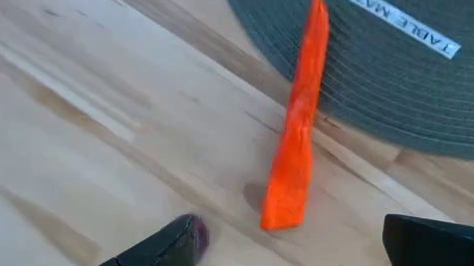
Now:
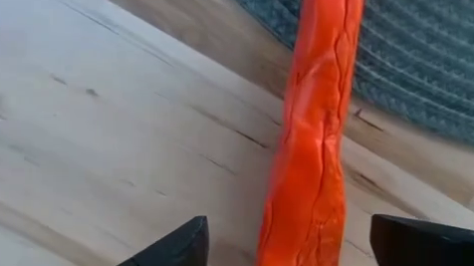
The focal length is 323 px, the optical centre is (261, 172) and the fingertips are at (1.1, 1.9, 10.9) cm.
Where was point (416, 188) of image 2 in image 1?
[357, 161]
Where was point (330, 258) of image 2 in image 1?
[302, 185]
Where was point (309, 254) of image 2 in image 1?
[292, 183]
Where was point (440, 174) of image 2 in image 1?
[370, 154]
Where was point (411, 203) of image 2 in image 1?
[355, 169]
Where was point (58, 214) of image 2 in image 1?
[171, 163]
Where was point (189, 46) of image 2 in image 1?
[244, 80]
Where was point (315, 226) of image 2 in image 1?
[295, 168]
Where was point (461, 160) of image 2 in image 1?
[381, 147]
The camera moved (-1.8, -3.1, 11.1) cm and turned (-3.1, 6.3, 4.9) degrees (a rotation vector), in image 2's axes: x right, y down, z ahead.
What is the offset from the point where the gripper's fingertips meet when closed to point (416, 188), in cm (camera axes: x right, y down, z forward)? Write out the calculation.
Match in image 1: (357, 161)
Lens distortion: small
With the camera's turn undone = (357, 161) rotated by (3.1, -6.3, -4.9) degrees = (318, 137)
Shift in x = 318 − 416 = -98 px
Pixels from centre = 318 − 261 = 57 px
Depth = (focal length × move right − pixels from centre × move ahead) / shift = (323 × (-1.8) − 57 × 11.1) / (-98) = (-581.4 − 632.7) / (-98) = -1214.1 / (-98) = 12.4 cm
Right of the camera = (x − centre x) × depth / focal length = (416 − 261) × 12.4 / 323 = 6.0 cm
Down from the camera = (y − centre y) × depth / focal length = (188 − 172) × 12.4 / 323 = 0.6 cm
Offset = (right, down, depth) − fingertips = (6.0, 0.6, 12.4) − (1.1, 1.9, 10.9) = (4.9, -1.3, 1.5) cm
Between the fingers? no
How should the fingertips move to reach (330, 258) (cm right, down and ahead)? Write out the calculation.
Match in image 1: (302, 185)
Lens distortion: small
With the camera's turn undone = (302, 185) rotated by (3.1, -6.3, -4.9) degrees = (266, 165)
Shift in y = 165 − 258 = -93 px
Pixels from centre = 165 − 172 = -7 px
Depth = (focal length × move down − pixels from centre × move ahead) / shift = (323 × (-3.1) − (-7) × 11.1) / (-93) = (-1001.3 − (-77.7)) / (-93) = -923.6 / (-93) = 9.9 cm
Right of the camera = (x − centre x) × depth / focal length = (330 − 261) × 9.9 / 323 = 2.1 cm
Down from the camera = (y − centre y) × depth / focal length = (258 − 172) × 9.9 / 323 = 2.6 cm
Offset = (right, down, depth) − fingertips = (2.1, 2.6, 9.9) − (1.1, 1.9, 10.9) = (1.0, 0.7, -1.0) cm
Between the fingers? yes
